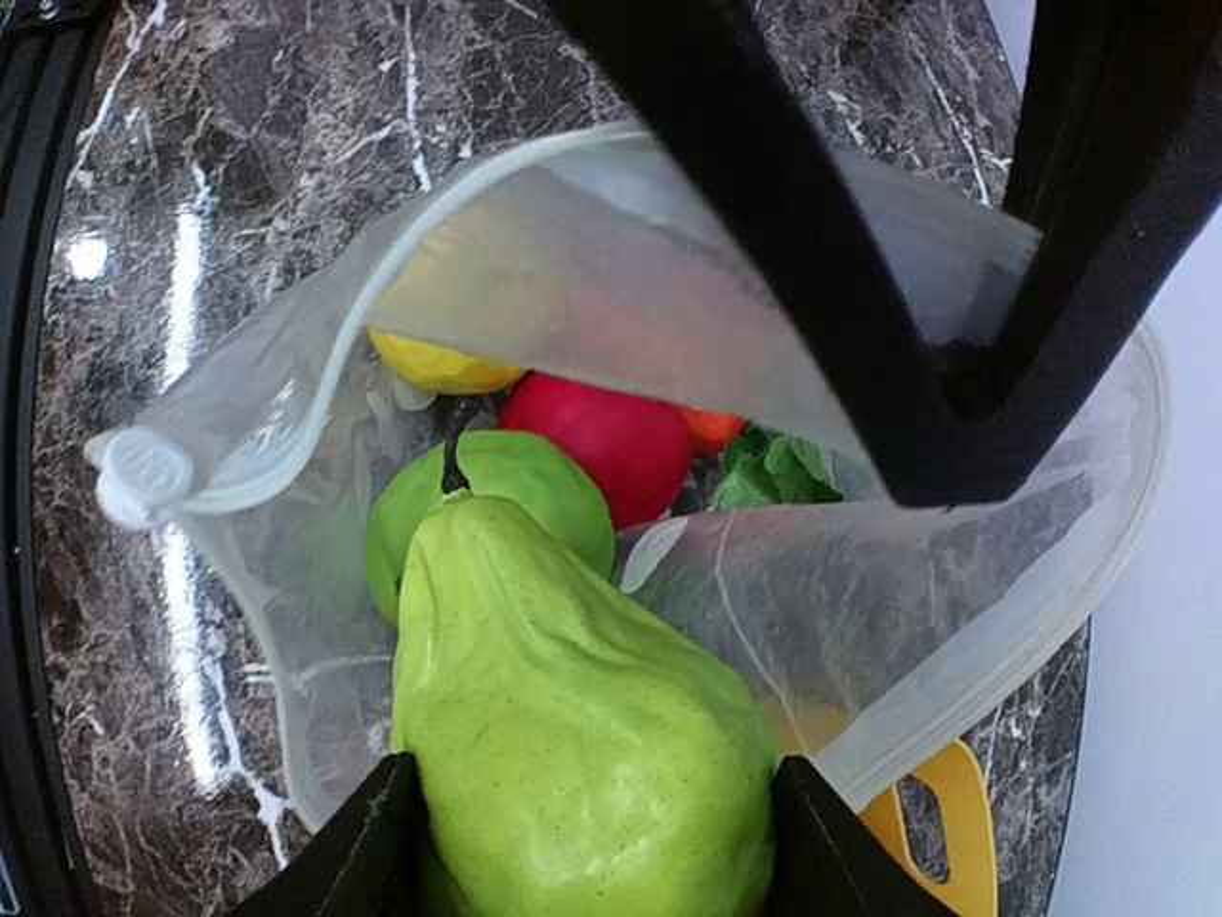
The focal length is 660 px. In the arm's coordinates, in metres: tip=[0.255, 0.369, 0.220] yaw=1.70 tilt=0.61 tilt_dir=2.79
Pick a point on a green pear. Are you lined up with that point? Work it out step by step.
Green pear: pixel (573, 707)
Where the gripper would land if it went straight down: (595, 791)
Offset right in the image ≈ -0.007 m
Offset up in the image ≈ 0.018 m
Image right, in the arm's axes = (cos(yaw), sin(yaw)) = (cos(1.70), sin(1.70)) = (-0.129, 0.992)
Image up, in the arm's axes = (-sin(yaw), cos(yaw)) = (-0.992, -0.129)
Move = offset right × image right + offset up × image up = -0.007 × (-0.129, 0.992) + 0.018 × (-0.992, -0.129) = (-0.017, -0.009) m
New position = tip + move = (0.255, 0.369) + (-0.017, -0.009) = (0.238, 0.360) m
Length of the move = √((-0.017)² + (-0.009)²) = 0.019 m
Lined up (within 0.02 m)? 0.019 < 0.02, so yes
